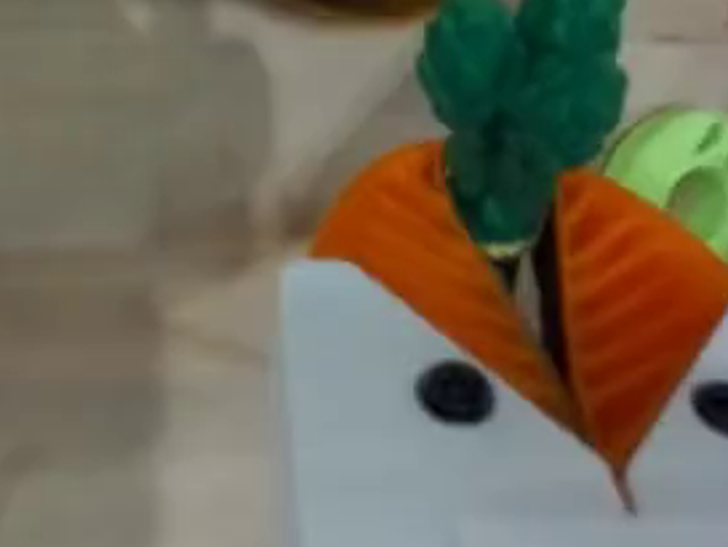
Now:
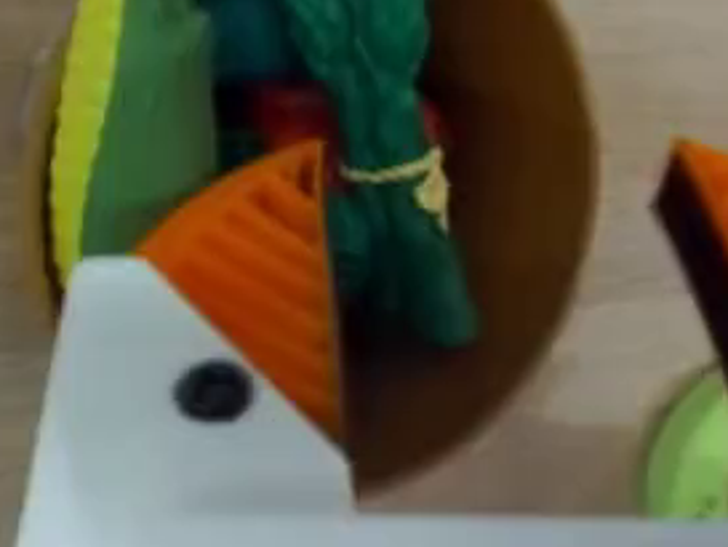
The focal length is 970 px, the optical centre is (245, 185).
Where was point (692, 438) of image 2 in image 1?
[640, 152]
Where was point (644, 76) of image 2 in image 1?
out of view
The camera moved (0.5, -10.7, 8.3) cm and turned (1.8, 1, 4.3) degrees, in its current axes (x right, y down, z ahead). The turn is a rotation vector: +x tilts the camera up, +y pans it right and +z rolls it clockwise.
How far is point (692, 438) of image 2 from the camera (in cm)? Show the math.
In image 1: (640, 152)
Lens distortion: small
Without the rotation = (640, 152) rotated by (-1.8, -1, -4.3) degrees = (618, 154)
Parallax in y = 154 - 438 = -284 px
Pixels from centre = 154 - 185 = -31 px
Depth = (focal length × move down - pixels from centre × move ahead) / parallax = (970 × (-10.7) - (-31) × 8.3) / (-284) = (-10379 - (-257.3)) / (-284) = -10121.7 / (-284) = 35.6 cm
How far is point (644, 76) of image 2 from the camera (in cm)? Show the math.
In image 1: out of view, so can't triangulate
Estimated depth ≈ 34.7 cm
